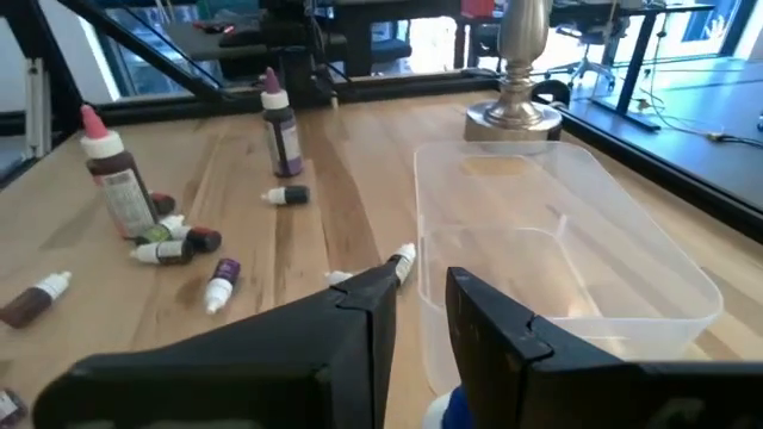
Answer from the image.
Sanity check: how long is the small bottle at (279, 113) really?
11.6 cm, roughly.

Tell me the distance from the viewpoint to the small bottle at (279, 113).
Around 41.1 cm.

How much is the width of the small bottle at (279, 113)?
That'd be about 3.0 cm.

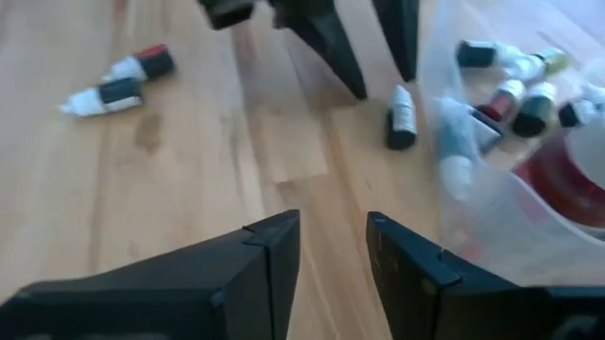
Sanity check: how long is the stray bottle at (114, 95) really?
5.2 cm, roughly.

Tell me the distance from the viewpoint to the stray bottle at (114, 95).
Around 20.0 cm.

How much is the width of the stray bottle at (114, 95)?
That'd be about 1.7 cm.

